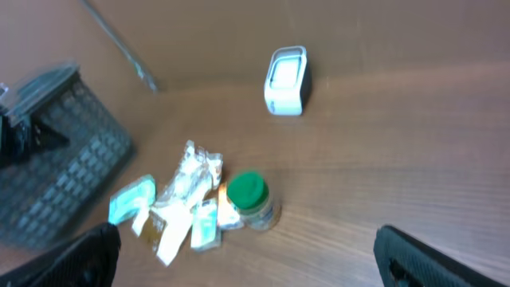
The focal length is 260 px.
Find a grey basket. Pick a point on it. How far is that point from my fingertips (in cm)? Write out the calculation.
Where the fingertips would meet: pixel (252, 237), depth: about 9.5 cm
Grey basket: pixel (52, 186), depth: about 58.6 cm
Ahead = object depth - fingertip depth = 58.6 - 9.5 = 49.1 cm
Right of the fingertips: about -45.9 cm
Down from the fingertips: about 6.5 cm
Straight-line distance = sqrt(ahead^2 + right^2 + down^2) = sqrt(49.1^2 + (-45.9)^2 + 6.5^2) = 67.5 cm
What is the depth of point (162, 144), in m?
0.75
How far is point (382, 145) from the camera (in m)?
0.45
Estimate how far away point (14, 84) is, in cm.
80.6
